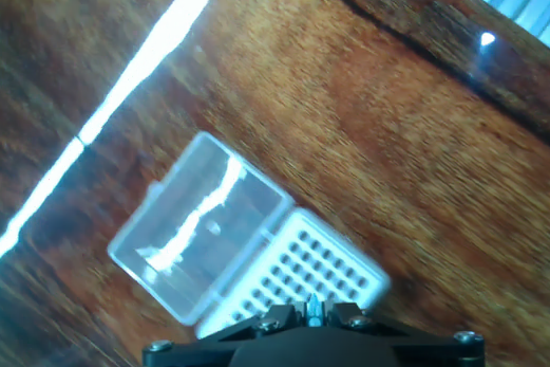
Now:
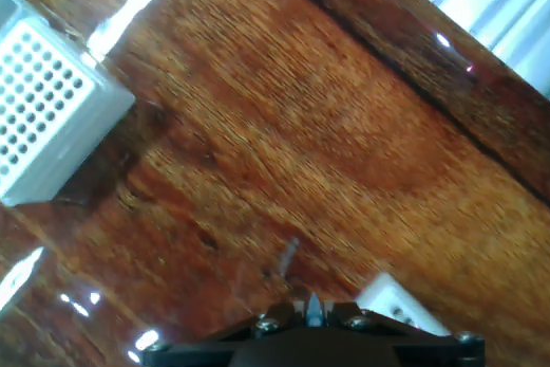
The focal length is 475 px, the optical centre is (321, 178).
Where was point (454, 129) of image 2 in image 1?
out of view
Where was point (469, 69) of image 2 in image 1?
out of view
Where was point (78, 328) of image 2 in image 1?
out of view
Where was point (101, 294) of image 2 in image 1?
out of view
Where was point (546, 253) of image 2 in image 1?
out of view
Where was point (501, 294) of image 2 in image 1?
out of view
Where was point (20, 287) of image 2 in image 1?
out of view
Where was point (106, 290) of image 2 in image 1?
out of view
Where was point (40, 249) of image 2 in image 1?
out of view
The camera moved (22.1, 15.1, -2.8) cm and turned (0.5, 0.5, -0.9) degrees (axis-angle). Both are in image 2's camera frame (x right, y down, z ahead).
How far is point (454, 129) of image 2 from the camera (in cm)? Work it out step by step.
In image 1: out of view, so can't triangulate
Estimated depth ~ 39.8 cm
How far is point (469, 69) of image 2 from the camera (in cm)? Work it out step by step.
In image 1: out of view, so can't triangulate
Estimated depth ~ 39.8 cm
